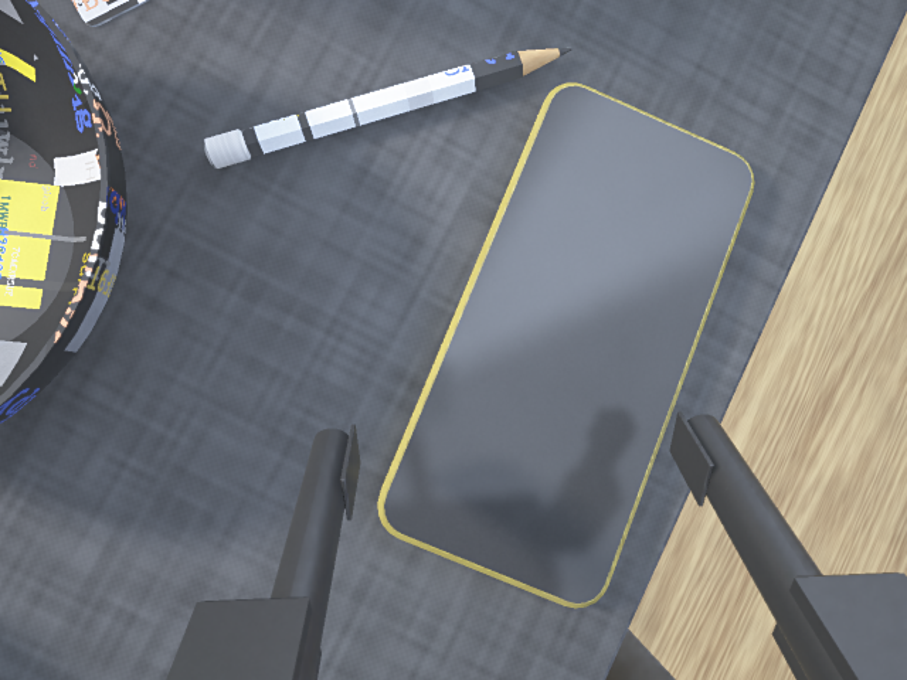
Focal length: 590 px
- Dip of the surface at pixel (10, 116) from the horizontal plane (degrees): 36
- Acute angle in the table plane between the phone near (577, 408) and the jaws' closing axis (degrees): 65
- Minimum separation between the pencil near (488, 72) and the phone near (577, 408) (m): 0.009
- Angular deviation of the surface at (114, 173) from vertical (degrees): 5
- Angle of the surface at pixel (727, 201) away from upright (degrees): 90
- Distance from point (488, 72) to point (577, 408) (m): 0.110
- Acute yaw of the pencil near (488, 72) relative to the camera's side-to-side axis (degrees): 19
